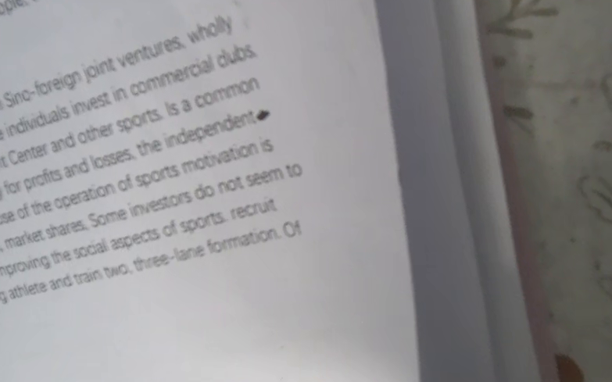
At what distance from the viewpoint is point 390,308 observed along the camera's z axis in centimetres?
10.2

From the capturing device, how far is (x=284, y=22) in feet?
0.313

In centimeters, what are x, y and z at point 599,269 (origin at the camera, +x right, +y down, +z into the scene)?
(5.2, 1.3, 8.6)

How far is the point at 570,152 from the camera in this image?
0.083 metres

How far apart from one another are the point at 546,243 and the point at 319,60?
0.051 m

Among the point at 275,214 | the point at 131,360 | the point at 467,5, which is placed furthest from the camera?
the point at 131,360

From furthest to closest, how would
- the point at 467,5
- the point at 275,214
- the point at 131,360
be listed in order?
the point at 131,360 > the point at 275,214 > the point at 467,5

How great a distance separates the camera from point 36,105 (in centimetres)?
12.4

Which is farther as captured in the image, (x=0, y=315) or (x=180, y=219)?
(x=0, y=315)

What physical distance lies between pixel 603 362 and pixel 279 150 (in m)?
0.072

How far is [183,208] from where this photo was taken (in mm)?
116

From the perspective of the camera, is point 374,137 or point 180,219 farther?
point 180,219

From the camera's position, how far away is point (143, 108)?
113 mm

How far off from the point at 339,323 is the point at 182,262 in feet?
0.117

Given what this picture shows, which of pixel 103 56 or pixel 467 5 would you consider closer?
pixel 467 5

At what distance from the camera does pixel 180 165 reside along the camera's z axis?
11.3 centimetres

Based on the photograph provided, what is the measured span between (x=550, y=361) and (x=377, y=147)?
51 millimetres

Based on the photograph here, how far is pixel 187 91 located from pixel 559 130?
0.228 feet

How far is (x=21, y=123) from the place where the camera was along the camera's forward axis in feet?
0.416

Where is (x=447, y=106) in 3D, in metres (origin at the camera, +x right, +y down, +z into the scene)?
(0.024, -0.014, 0.087)

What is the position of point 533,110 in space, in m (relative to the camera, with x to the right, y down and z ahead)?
(0.039, -0.013, 0.084)

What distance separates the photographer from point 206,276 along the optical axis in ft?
0.388

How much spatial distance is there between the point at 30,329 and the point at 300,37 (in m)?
0.096
